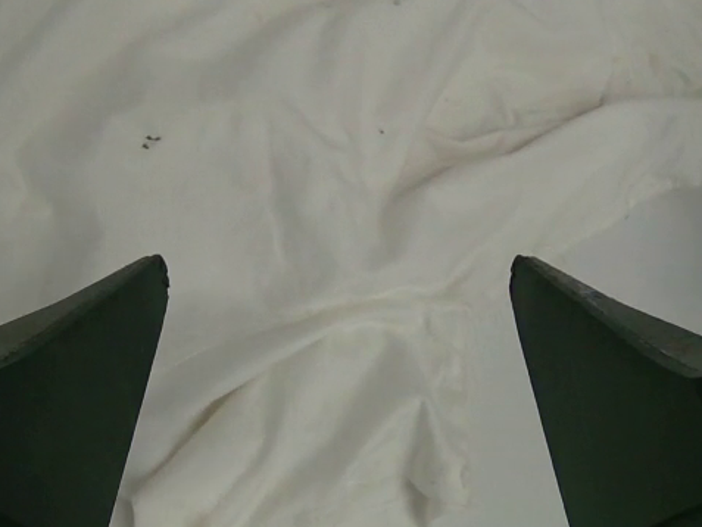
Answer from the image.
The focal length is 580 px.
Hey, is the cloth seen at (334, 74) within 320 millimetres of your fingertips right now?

Yes.

